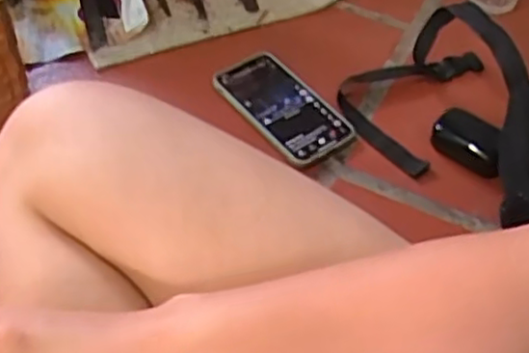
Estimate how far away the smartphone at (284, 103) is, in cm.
73.3
